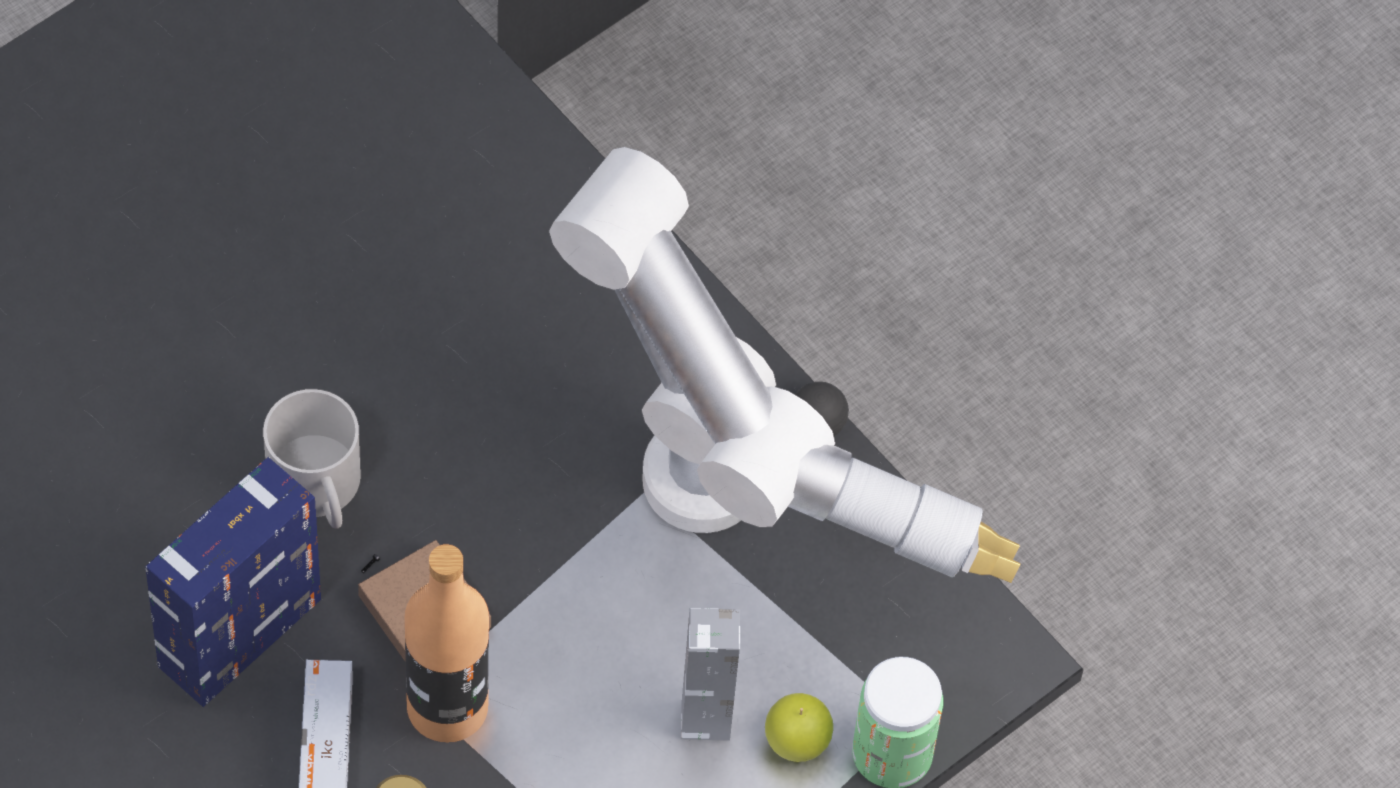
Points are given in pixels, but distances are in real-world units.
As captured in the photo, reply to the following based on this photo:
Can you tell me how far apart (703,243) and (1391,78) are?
843 millimetres

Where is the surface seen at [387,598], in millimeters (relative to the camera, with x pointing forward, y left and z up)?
(4694, 293, -192)

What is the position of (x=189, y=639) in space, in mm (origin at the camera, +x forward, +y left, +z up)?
(4547, 464, -223)

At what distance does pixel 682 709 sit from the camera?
4.646 m

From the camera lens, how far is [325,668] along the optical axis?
4.643 metres

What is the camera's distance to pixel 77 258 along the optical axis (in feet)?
16.035

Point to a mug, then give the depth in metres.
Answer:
(316, 447), 4.793 metres

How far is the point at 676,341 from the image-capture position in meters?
4.467

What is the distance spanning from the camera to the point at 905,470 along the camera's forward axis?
5.585m

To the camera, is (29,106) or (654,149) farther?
(654,149)

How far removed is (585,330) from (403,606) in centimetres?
35.9

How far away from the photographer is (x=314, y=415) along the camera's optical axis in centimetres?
476.4

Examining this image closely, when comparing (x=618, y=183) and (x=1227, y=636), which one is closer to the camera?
(x=618, y=183)

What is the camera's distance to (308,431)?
4.791 meters

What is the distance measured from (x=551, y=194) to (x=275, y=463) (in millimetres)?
530

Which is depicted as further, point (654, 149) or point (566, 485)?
point (654, 149)

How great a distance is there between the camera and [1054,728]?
5438 mm

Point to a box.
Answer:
[234, 581]

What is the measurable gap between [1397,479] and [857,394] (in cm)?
61.3
